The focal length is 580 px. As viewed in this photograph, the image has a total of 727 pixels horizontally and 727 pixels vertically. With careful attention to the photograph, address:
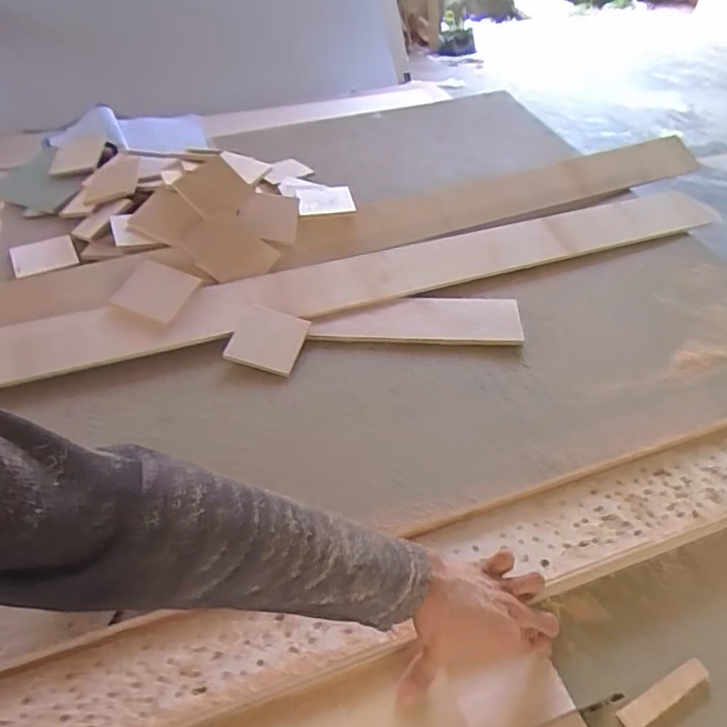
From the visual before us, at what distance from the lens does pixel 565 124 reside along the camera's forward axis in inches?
101.12

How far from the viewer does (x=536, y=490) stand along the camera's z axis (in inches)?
26.31

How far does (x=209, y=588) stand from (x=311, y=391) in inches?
16.96

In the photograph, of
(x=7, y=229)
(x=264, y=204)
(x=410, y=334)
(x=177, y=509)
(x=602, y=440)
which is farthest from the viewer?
(x=7, y=229)

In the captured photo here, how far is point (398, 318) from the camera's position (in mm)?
899

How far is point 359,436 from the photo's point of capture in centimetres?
75.4

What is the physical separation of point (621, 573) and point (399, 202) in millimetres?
675

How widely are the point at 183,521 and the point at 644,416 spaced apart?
647mm

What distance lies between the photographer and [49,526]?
31.3cm

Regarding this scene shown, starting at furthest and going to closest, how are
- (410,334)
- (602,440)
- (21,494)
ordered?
(410,334) → (602,440) → (21,494)

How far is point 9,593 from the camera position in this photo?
332 millimetres

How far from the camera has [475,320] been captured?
87.8 cm

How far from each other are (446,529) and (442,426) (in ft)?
0.529

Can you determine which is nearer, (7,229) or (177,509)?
(177,509)

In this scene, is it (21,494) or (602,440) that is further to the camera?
(602,440)

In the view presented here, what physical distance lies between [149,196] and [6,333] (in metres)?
0.336

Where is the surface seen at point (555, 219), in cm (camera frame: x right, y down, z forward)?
(33.9, -25.3, 102.6)

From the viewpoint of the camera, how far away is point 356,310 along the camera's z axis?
90.4 centimetres

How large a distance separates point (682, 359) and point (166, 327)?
2.447 ft

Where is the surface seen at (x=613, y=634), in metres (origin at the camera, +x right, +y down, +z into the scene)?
(0.250, 0.270, 0.580)

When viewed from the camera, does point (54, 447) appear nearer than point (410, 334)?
Yes

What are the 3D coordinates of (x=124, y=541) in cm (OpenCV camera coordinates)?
(-14.3, 10.6, 34.7)

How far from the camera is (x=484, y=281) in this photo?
3.148ft
